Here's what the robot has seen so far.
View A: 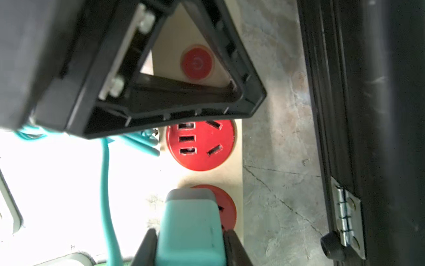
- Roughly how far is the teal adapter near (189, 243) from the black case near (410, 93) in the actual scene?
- about 92 mm
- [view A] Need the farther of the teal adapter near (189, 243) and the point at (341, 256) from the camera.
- the point at (341, 256)
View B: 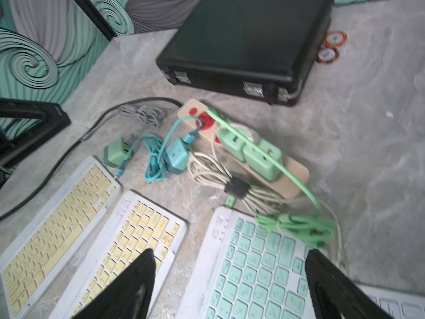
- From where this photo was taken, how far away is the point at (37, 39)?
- about 564 mm
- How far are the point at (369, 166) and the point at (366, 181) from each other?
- about 21 mm
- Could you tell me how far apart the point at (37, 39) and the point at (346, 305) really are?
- about 835 mm
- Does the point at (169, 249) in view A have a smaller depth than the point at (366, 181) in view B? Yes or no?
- yes
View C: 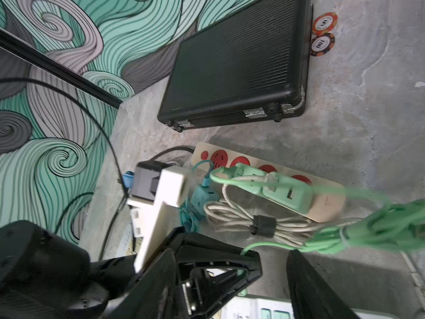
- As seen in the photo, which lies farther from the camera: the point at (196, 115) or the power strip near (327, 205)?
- the point at (196, 115)
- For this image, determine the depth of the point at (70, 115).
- about 665 mm
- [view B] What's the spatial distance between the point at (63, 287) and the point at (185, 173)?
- about 254 mm
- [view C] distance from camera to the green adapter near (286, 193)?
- about 167 mm
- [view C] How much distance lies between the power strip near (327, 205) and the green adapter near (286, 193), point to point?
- about 59 mm
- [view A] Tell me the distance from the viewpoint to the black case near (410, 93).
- about 86 mm
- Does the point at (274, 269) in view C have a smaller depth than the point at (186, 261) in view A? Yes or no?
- no
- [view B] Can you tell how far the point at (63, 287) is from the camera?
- about 311 mm
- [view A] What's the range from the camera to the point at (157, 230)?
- about 164 mm
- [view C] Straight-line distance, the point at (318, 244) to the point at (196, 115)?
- about 261 mm
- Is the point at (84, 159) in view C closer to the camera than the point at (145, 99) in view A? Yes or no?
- no
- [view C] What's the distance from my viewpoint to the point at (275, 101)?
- about 236 mm
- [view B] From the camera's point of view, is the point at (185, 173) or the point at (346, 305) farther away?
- the point at (185, 173)
